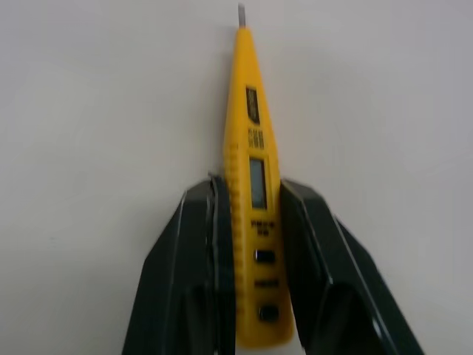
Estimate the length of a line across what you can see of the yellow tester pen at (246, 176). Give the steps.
True size ≈ 1.7 cm
Edge pixels: (225, 178), (278, 174)
Size in the image = sqrt((278 - 225)^2 + (178 - 174)^2) = 53 px
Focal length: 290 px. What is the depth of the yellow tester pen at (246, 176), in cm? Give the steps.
Depth = focal length * true size / size in the image = 290 * 1.7 / 53 = 9.3 cm
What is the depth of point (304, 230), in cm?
6.7
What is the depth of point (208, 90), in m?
0.115
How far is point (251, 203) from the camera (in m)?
0.085
